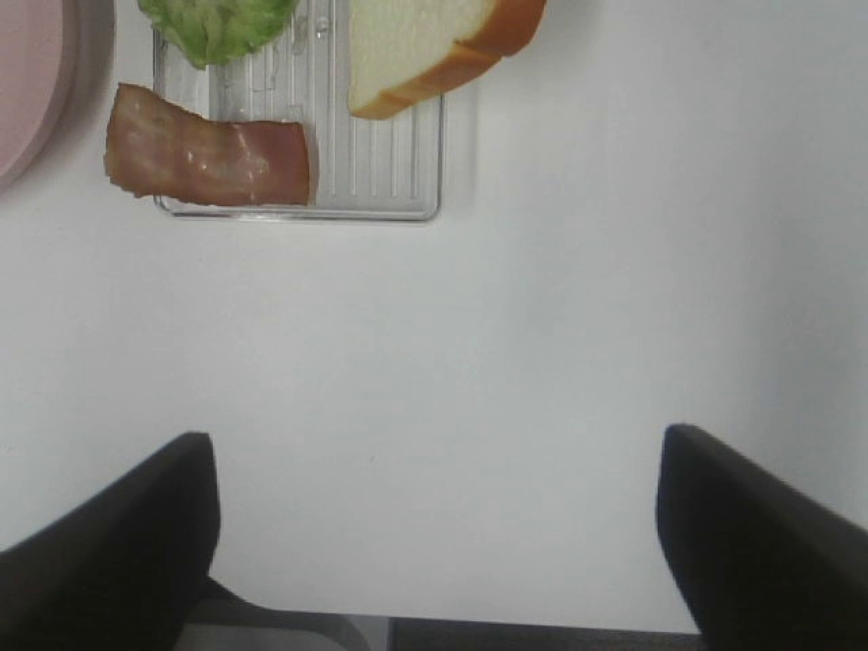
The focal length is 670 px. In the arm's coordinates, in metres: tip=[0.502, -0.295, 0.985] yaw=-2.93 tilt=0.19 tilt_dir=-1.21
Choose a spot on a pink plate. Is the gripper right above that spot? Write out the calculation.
Pink plate: pixel (37, 27)
Spot straight below the gripper: (435, 275)
Offset right in the picture ≈ -0.205 m
Offset up in the picture ≈ 0.124 m
Picture right, in the arm's axes = (cos(yaw), sin(yaw)) = (cos(-2.93), sin(-2.93)) = (-0.978, -0.210)
Picture up, in the arm's axes = (-sin(yaw), cos(yaw)) = (0.210, -0.978)
Move = offset right * picture right + offset up * picture up = -0.205 * (-0.978, -0.210) + 0.124 * (0.210, -0.978) = (0.227, -0.078) m
New position = tip + move = (0.502, -0.295) + (0.227, -0.078) = (0.729, -0.373) m
Length of the move = sqrt(0.227^2 + (-0.078)^2) = 0.240 m
Lined up (within 0.02 m)? 0.240 >= 0.02, so no
